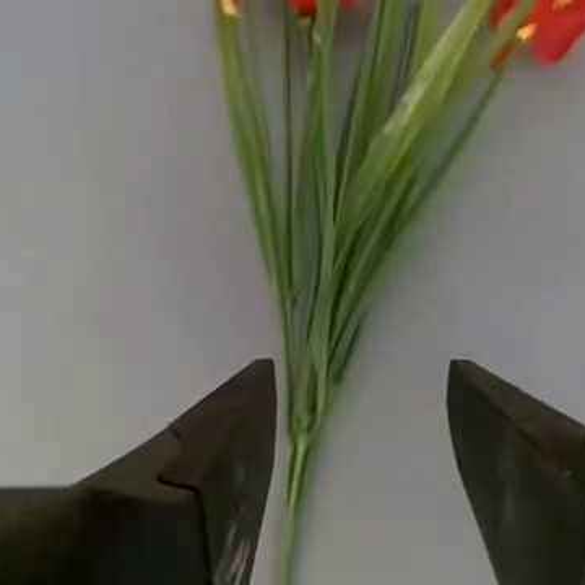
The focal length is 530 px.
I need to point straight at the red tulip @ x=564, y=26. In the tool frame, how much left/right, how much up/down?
right by 2.0 inches; up by 2.9 inches

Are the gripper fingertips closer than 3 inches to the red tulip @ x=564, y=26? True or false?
false

